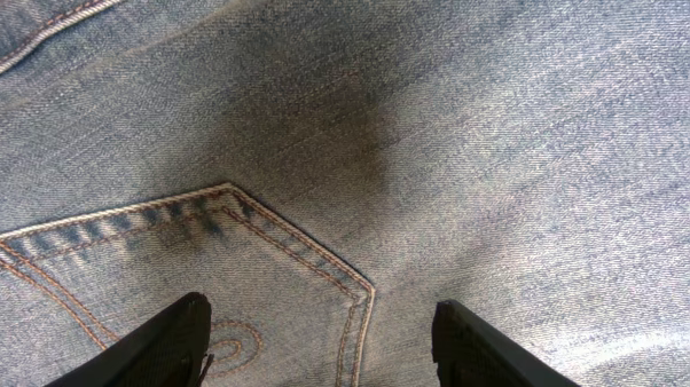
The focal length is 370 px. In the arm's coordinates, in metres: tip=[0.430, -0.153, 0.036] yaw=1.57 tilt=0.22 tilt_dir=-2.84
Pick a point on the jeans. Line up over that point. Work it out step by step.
Jeans: pixel (335, 150)
Where the gripper would land: (329, 247)
Gap right in the picture ~ 0.002 m
Gap up in the picture ~ 0.035 m
Picture right, in the arm's axes = (cos(yaw), sin(yaw)) = (cos(1.57), sin(1.57)) = (0.001, 1.000)
Picture up, in the arm's axes = (-sin(yaw), cos(yaw)) = (-1.000, 0.001)
Move = gap right * picture right + gap up * picture up = 0.002 * (0.001, 1.000) + 0.035 * (-1.000, 0.001) = (-0.035, 0.002) m
New position = tip + move = (0.430, -0.153) + (-0.035, 0.002) = (0.395, -0.151) m
Length of the move = sqrt((-0.035)**2 + 0.002**2) = 0.035 m
Lined up already (within 0.02 m)? 0.035 >= 0.02, so no
